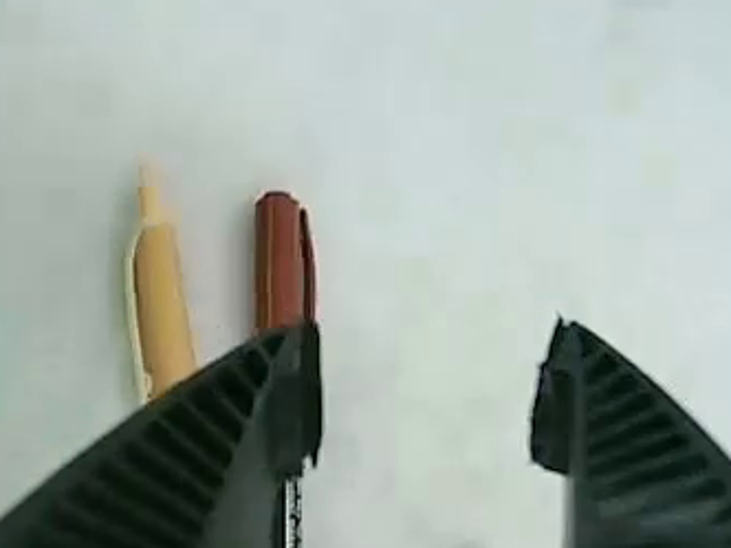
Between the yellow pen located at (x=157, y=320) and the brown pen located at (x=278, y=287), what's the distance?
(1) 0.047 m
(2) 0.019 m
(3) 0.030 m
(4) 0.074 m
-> (3)
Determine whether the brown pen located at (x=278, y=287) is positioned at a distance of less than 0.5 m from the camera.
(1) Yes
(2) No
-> (1)
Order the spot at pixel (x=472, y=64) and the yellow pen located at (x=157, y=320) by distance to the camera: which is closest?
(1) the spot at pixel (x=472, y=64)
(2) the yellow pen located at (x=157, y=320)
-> (2)
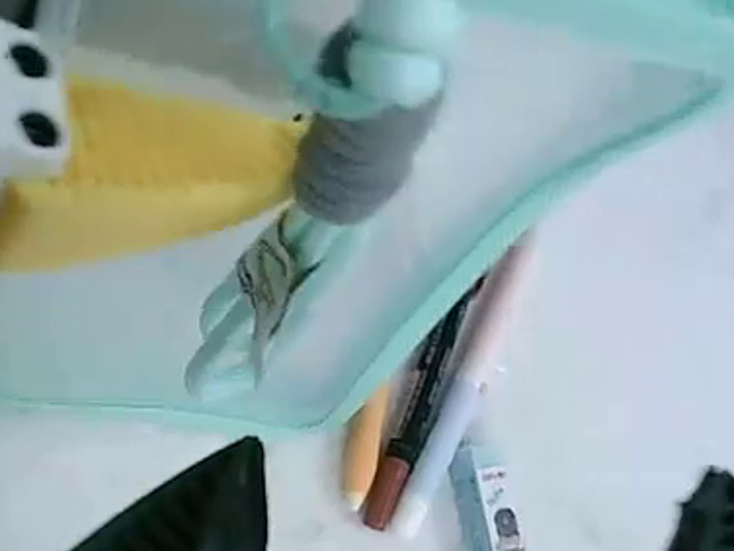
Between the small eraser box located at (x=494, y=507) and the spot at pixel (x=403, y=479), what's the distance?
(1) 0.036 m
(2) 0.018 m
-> (1)
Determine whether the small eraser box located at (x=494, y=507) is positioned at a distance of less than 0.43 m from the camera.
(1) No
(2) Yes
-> (2)
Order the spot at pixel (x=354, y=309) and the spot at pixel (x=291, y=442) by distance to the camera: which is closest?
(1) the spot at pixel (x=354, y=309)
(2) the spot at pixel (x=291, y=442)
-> (1)
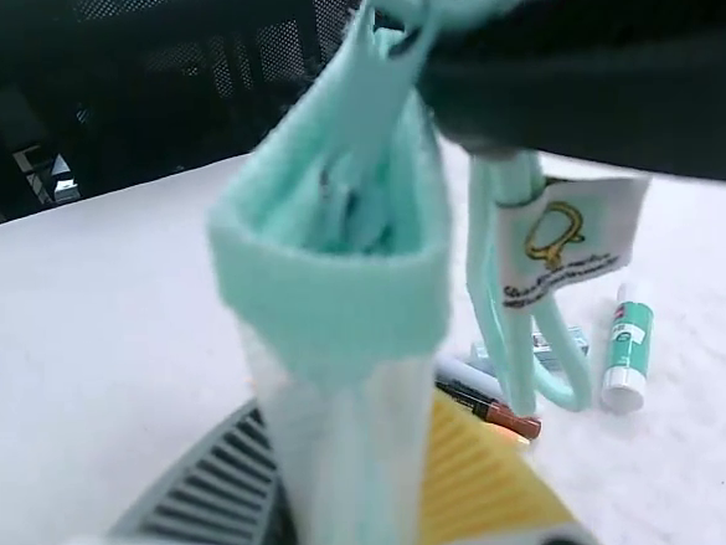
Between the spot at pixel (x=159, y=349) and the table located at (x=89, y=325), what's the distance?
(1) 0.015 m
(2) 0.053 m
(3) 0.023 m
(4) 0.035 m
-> (2)
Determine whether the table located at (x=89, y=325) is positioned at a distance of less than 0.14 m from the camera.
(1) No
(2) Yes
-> (1)
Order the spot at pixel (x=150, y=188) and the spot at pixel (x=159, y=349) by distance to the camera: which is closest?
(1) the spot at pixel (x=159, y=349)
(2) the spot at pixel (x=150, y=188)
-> (1)
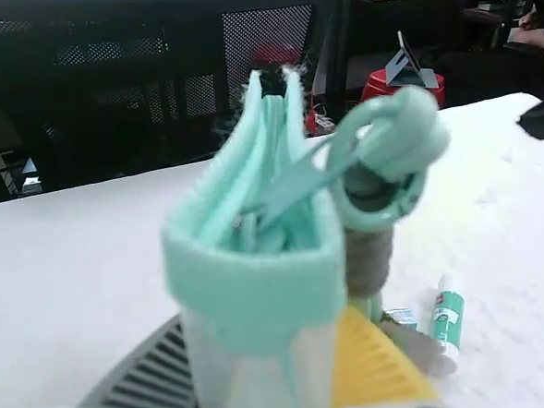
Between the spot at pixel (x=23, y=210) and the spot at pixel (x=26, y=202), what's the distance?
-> 0.013 m.
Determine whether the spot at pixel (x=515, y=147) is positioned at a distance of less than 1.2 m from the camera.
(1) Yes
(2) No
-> (1)
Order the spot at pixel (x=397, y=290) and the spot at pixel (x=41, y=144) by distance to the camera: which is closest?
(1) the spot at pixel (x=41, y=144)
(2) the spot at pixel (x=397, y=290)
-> (2)
